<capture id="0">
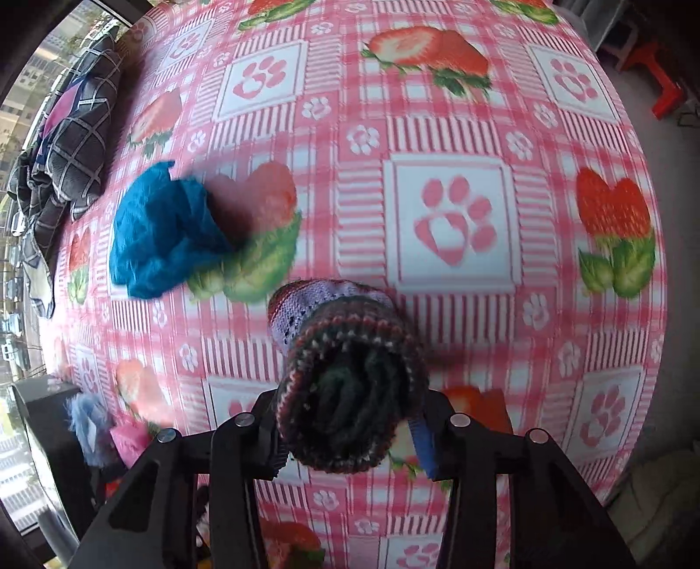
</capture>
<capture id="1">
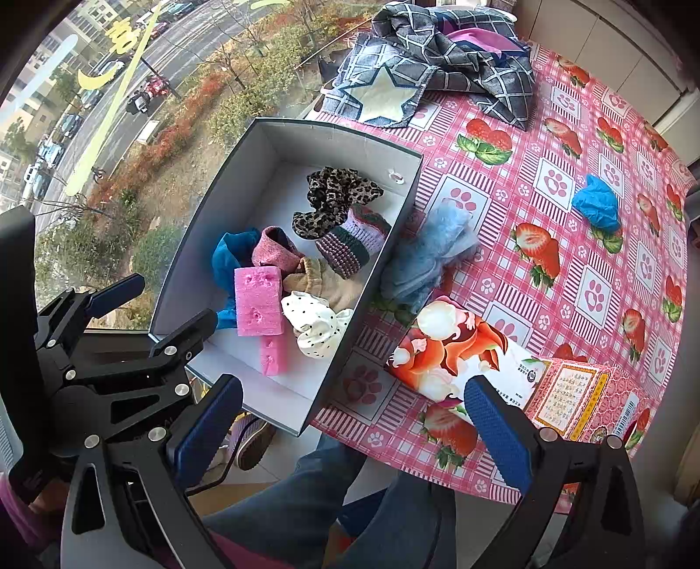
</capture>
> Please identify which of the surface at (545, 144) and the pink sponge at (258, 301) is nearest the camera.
pink sponge at (258, 301)
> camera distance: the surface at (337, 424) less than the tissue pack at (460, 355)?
No.
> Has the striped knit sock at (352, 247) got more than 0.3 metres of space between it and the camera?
No.
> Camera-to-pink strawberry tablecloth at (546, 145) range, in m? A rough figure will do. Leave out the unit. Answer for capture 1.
0.30
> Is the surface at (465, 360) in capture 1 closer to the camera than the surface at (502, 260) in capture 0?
No.
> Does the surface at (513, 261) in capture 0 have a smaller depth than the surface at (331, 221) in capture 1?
Yes.
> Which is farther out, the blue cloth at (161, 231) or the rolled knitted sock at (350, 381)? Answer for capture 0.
blue cloth
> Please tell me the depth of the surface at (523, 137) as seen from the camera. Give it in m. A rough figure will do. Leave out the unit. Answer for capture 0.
0.12
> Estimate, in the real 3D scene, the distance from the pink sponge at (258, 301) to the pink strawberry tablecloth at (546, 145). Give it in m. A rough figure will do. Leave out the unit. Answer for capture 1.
0.48
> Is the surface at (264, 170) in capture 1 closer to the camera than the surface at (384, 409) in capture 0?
No.
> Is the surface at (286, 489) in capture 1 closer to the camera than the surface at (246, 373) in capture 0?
No.
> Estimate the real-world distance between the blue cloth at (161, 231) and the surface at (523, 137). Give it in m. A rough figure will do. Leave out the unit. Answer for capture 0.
0.21
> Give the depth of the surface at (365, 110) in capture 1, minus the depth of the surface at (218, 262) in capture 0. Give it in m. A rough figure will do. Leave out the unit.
0.19
